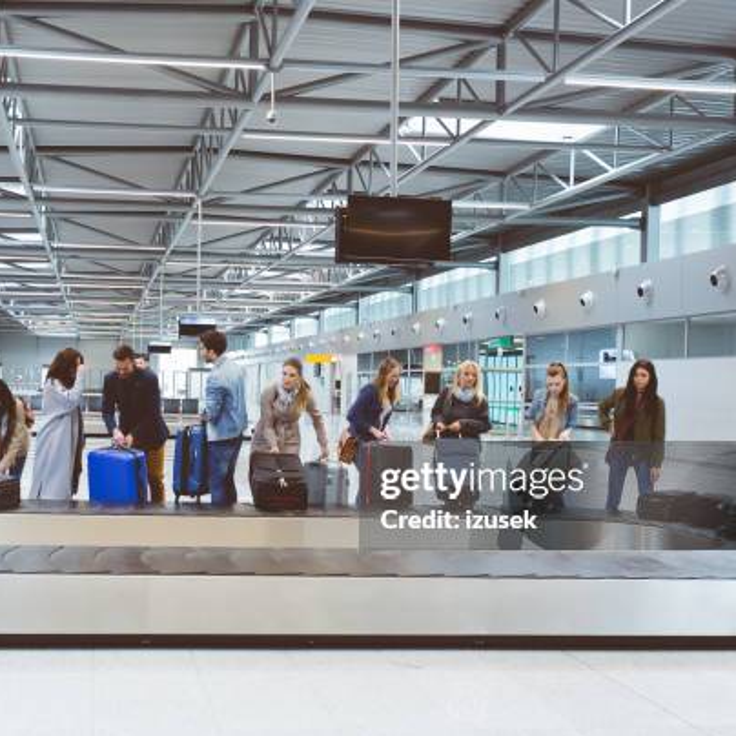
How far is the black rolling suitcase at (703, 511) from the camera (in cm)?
629.7
